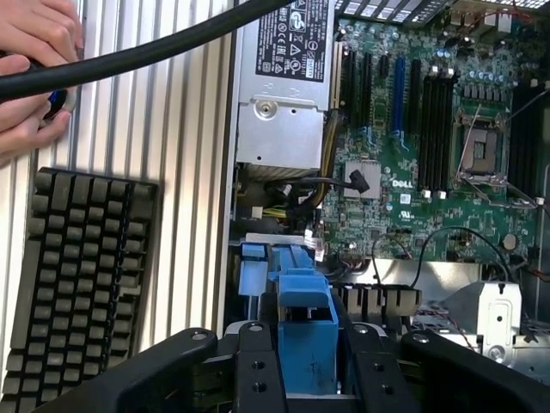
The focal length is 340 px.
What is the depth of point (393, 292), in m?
0.332
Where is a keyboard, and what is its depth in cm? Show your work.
Pixel: (76, 275)
Endpoints: (18, 288), (137, 306)
Span in pixels = √((137 - 18)² + (306 - 288)²) = 120 px
Physical span ≈ 12.0 cm
Depth = focal length × physical span / span in pixels = 340 × 12.0 / 120 = 34.0 cm
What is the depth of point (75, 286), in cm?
35.2
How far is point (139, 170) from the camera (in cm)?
39.0
